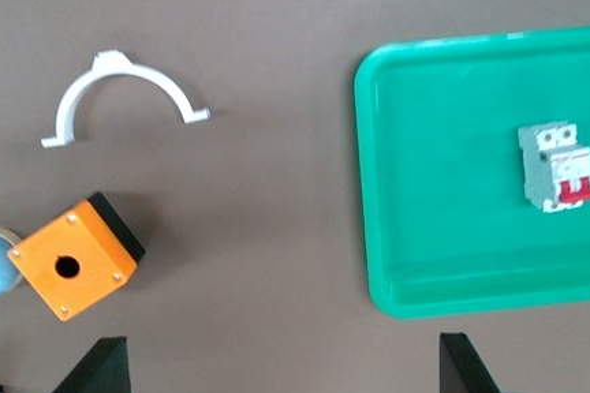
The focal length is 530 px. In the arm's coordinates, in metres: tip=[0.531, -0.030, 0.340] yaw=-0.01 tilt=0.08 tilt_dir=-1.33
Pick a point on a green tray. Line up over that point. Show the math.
Green tray: pixel (459, 244)
Spot straight below the gripper: (296, 145)
Offset right in the image ≈ 0.161 m
Offset up in the image ≈ -0.104 m
Image right, in the arm's axes = (cos(yaw), sin(yaw)) = (cos(-0.01), sin(-0.01)) = (1.000, -0.010)
Image up, in the arm's axes = (-sin(yaw), cos(yaw)) = (0.010, 1.000)
Move = offset right × image right + offset up × image up = 0.161 × (1.000, -0.010) + (-0.104) × (0.010, 1.000) = (0.160, -0.106) m
Target = tip + move = (0.531, -0.030) + (0.160, -0.106) = (0.691, -0.136) m
Length of the move = √(0.160² + (-0.106)²) = 0.192 m
Lined up before moving (within 0.02 m)? 0.192 ≥ 0.02, so no
